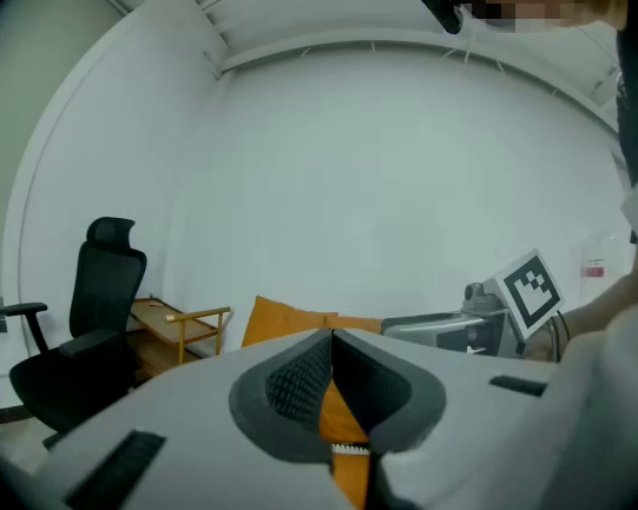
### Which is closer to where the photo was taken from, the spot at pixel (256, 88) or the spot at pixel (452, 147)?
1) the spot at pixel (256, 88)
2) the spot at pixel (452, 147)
2

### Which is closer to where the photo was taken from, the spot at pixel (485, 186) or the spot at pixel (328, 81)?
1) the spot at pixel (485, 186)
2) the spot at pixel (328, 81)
1

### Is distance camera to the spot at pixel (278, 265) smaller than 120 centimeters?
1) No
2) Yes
2

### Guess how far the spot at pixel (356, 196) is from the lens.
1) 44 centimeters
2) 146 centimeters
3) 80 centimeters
3

